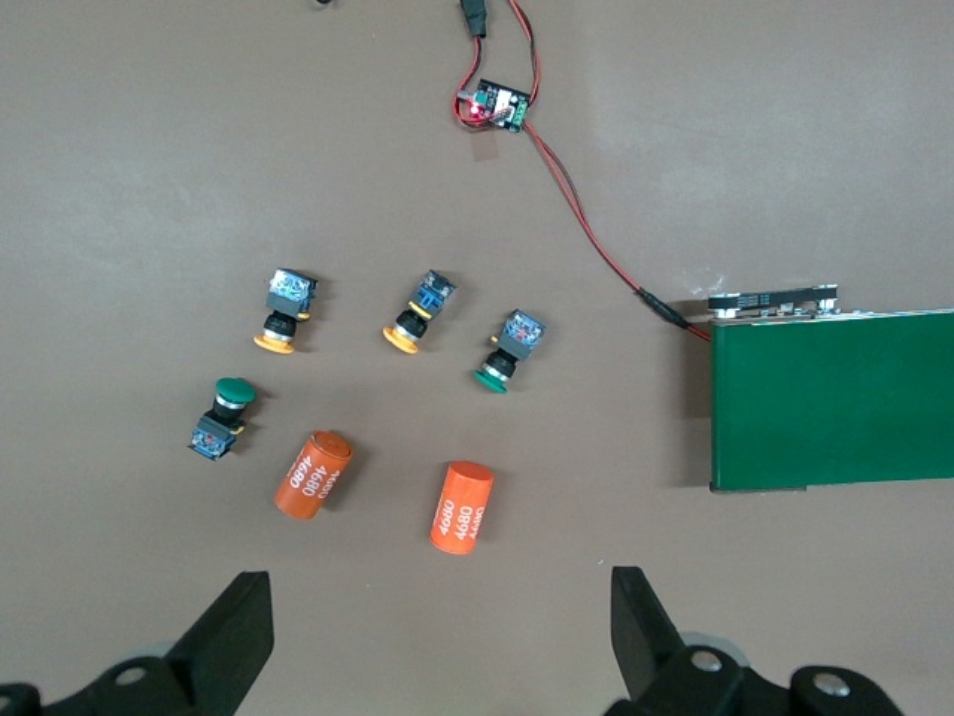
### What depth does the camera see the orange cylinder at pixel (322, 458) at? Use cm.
56 cm

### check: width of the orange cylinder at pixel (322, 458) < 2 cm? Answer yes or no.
No

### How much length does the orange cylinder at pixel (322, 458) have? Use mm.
91 mm

